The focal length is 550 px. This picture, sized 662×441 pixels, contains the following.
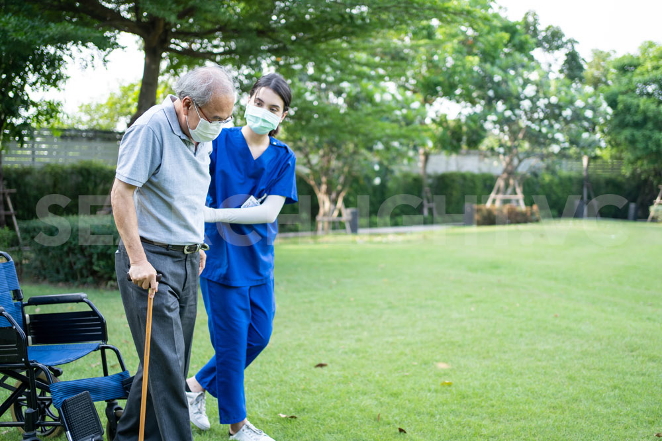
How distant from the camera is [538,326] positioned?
5.73m

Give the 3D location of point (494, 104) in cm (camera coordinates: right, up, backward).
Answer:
(614, 437, -2089)

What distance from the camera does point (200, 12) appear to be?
687 centimetres

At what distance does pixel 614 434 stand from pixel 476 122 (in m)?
18.2

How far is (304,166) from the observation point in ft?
53.8

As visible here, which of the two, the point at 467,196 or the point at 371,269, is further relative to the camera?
the point at 467,196

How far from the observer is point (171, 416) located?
240cm

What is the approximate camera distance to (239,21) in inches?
293

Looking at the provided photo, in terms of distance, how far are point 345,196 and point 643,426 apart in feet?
51.5

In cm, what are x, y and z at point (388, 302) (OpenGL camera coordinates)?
(72, -104, -702)

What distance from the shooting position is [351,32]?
7.87 metres

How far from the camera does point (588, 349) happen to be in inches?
193

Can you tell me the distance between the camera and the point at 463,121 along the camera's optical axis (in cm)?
2089

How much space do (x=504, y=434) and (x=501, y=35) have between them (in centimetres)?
1261

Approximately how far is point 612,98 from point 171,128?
82.1 feet

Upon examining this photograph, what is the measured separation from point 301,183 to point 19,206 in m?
8.36

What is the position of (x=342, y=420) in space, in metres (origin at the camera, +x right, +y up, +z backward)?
(0.07, -1.24, -3.44)

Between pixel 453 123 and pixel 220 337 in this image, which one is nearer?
pixel 220 337

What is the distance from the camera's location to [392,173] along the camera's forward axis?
19562 mm

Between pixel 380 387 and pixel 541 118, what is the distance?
19.8 meters

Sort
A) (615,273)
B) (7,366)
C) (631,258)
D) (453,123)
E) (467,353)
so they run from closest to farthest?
(7,366)
(467,353)
(615,273)
(631,258)
(453,123)

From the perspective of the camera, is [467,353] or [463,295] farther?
[463,295]

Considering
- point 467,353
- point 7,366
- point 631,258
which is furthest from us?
point 631,258
